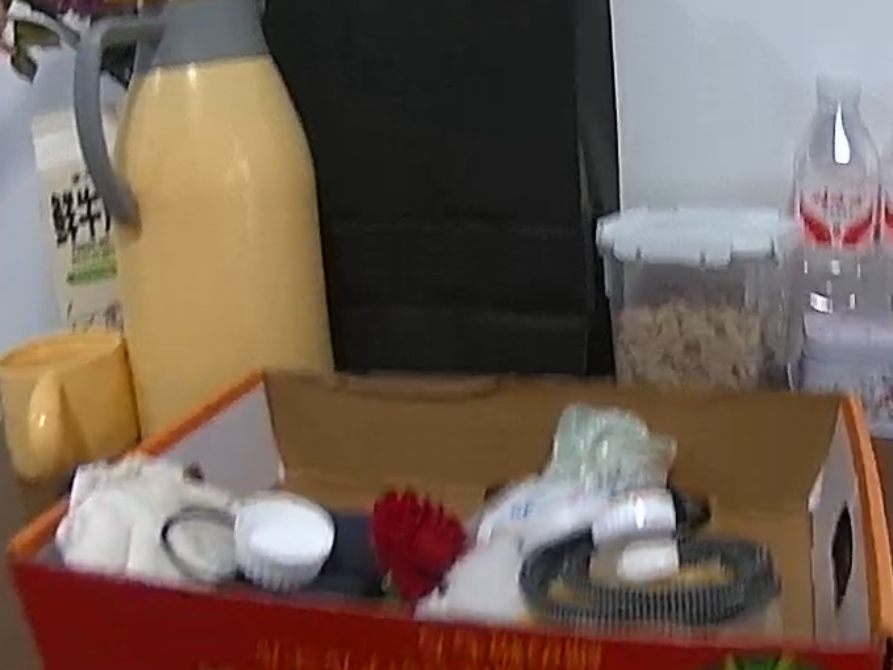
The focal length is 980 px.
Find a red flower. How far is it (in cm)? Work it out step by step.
Location: (417, 539)
Endpoints: (383, 577), (438, 502)
Apparent size = √((438 - 383)² + (577 - 502)²) = 93 px
True size ≈ 4.0 cm
Depth = focal length · true size / apparent size = 980 · 4.0 / 93 = 42.2 cm
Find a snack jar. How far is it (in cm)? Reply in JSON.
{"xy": [691, 302], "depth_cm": 62.4}
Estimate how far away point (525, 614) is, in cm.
33.6
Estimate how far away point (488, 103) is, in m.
0.63
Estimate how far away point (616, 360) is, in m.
0.70
